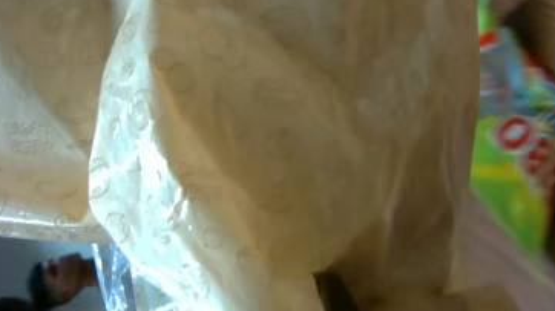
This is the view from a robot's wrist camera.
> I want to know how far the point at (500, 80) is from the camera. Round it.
0.30 meters
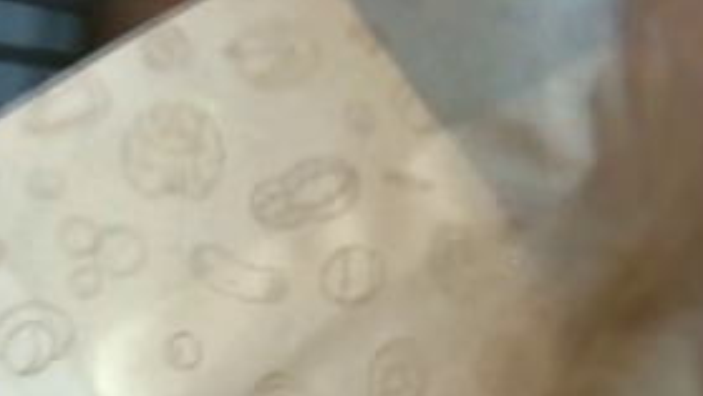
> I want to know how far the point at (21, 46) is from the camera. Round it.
0.43 meters
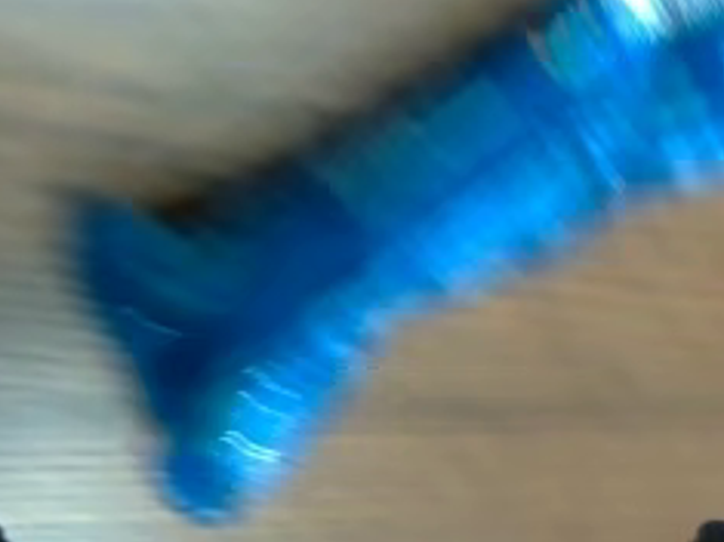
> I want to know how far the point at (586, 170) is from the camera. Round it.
0.20 meters
